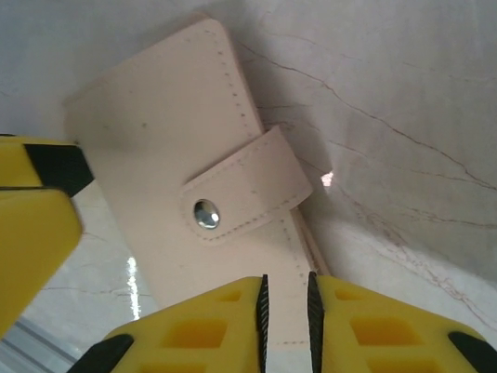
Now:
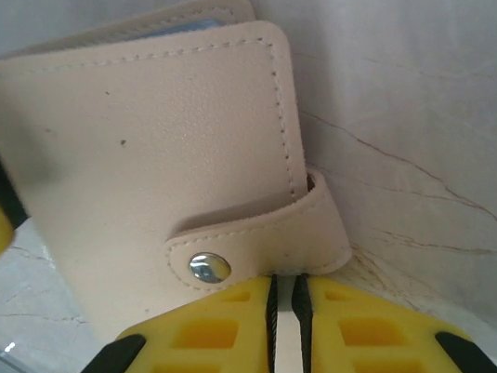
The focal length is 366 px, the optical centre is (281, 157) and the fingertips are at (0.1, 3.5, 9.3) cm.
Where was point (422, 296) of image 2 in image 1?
[440, 266]
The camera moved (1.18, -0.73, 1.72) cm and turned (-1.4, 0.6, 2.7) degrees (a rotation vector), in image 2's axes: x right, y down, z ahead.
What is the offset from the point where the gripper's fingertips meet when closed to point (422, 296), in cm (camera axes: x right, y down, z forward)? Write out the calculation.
In image 1: (440, 266)
Lens distortion: small
With the camera's turn undone = (440, 266) rotated by (1.4, -0.6, -2.7) degrees = (439, 248)
Disparity in y = 248 - 296 = -48 px
Pixels from centre = 248 - 157 = 91 px
Depth = (focal length · move down - pixels from centre · move ahead) / disparity = (366 · (-0.73) - 91 · 1.72) / (-48) = (-267.18 - 156.52) / (-48) = -423.7 / (-48) = 8.8 cm
Right of the camera = (x - centre x) · depth / focal length = (422 - 281) · 8.8 / 366 = 3.4 cm
Down from the camera = (y - centre y) · depth / focal length = (296 - 157) · 8.8 / 366 = 3.3 cm
From the fingertips = (right, down, depth) - fingertips = (3.4, 3.3, 8.8) - (0.1, 3.5, 9.3) = (3.3, -0.2, -0.5) cm
Between the fingers? maybe
